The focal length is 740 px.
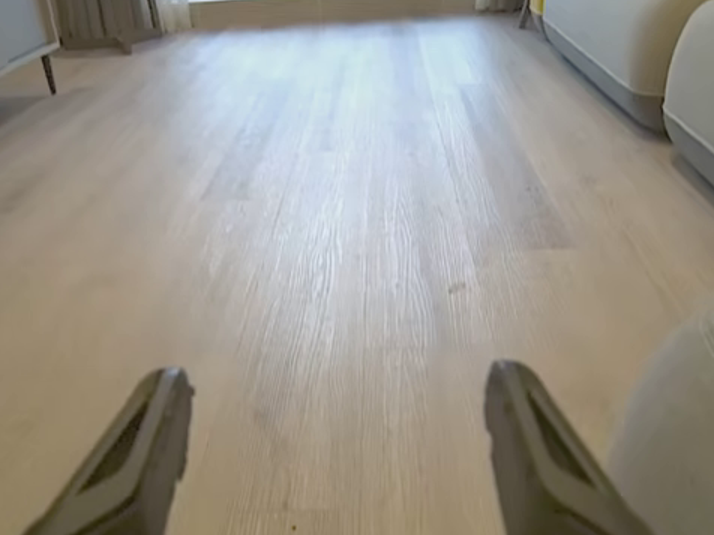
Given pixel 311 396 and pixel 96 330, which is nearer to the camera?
pixel 311 396

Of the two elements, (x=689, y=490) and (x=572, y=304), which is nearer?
(x=689, y=490)

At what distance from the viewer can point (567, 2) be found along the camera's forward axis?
232.4 cm

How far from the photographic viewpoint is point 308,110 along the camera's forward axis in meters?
2.23

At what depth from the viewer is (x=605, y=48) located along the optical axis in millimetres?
1940

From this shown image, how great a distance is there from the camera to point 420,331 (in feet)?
3.55

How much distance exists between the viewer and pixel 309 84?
2.51 m

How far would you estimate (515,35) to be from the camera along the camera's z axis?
2.99m

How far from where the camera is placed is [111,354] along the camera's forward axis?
108.7 centimetres

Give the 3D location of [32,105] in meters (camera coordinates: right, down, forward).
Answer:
(-1.118, -0.556, 2.512)

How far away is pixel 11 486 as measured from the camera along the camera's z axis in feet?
2.79

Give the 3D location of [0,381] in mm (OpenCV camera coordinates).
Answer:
(-509, 164, 1042)

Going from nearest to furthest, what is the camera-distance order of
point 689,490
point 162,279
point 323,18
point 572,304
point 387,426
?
point 689,490
point 387,426
point 572,304
point 162,279
point 323,18

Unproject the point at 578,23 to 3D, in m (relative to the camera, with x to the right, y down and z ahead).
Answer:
(0.650, -0.717, 2.198)

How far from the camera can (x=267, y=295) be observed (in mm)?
1217

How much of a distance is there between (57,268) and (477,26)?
235.0cm

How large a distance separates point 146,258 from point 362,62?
1629 mm

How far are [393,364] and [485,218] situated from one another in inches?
19.84

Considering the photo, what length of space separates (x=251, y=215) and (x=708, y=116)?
88.7 cm

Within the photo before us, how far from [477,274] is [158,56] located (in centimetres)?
239.2

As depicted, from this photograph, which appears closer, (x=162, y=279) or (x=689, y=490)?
(x=689, y=490)

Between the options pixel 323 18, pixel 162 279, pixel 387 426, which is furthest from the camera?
pixel 323 18

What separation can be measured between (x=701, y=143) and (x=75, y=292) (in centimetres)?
116.4
